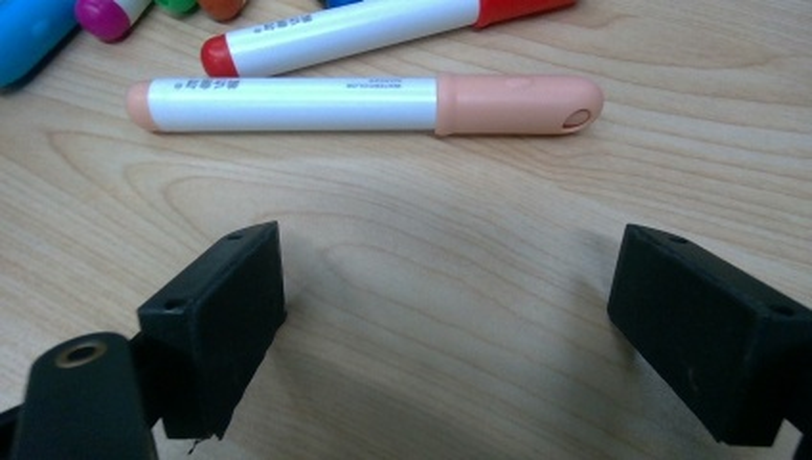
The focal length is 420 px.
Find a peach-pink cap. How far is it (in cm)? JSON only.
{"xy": [489, 104], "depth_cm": 11.4}
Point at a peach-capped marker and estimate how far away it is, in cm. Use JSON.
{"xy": [452, 104], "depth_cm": 11.4}
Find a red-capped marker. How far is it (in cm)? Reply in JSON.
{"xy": [272, 48], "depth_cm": 12.8}
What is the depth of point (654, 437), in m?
0.089
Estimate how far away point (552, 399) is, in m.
0.093
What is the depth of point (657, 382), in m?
0.094
